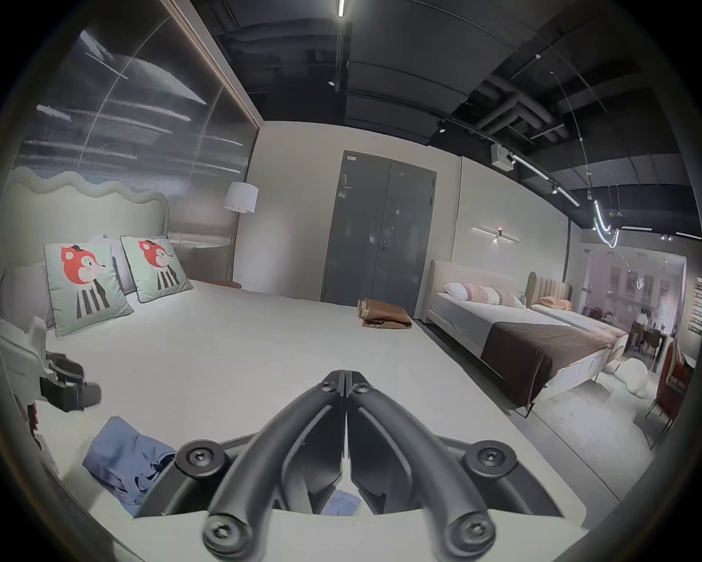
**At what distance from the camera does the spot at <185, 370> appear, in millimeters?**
Approximately 411 millimeters.

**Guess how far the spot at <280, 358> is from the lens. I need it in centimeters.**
That's 60.9 centimeters.

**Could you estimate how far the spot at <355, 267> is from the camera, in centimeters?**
About 295.3 centimeters from the camera.

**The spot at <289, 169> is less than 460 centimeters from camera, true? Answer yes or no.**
Yes

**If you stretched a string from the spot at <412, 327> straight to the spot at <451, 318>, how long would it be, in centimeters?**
They're about 144.1 centimeters apart.

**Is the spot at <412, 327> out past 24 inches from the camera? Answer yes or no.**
Yes

